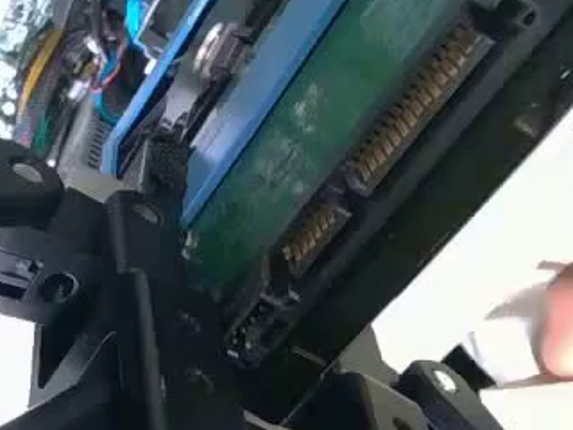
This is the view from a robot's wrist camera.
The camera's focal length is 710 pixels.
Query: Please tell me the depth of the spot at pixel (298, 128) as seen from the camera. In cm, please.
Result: Around 12.1 cm.
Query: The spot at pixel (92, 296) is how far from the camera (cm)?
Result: Around 10.6 cm.
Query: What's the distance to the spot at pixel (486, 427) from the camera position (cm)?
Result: Around 11.2 cm.
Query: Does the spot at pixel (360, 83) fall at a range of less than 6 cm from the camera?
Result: No.
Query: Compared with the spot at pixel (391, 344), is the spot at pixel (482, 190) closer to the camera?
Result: Yes.
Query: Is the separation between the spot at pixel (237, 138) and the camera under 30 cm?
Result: Yes.
